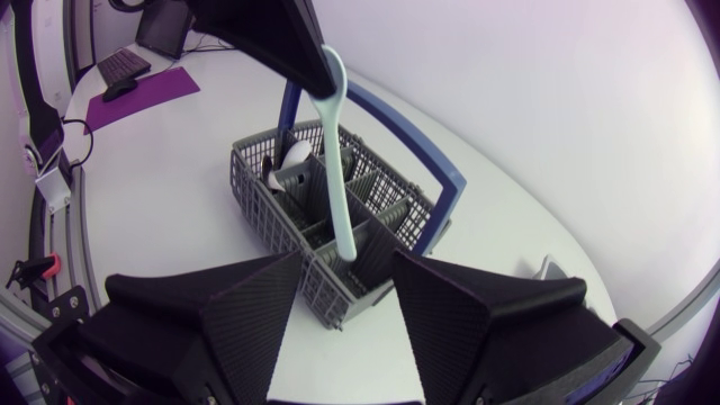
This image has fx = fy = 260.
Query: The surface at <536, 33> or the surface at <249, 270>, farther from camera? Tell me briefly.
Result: The surface at <536, 33>.
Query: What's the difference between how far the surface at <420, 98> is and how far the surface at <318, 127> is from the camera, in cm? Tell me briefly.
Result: Close to 41.0 cm.
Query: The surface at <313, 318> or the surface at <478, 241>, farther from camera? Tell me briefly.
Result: The surface at <478, 241>, it's more distant.
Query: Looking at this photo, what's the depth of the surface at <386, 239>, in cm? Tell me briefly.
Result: Close to 23.9 cm.
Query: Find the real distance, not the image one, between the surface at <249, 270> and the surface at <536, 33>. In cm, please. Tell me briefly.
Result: My estimate is 75.0 cm.
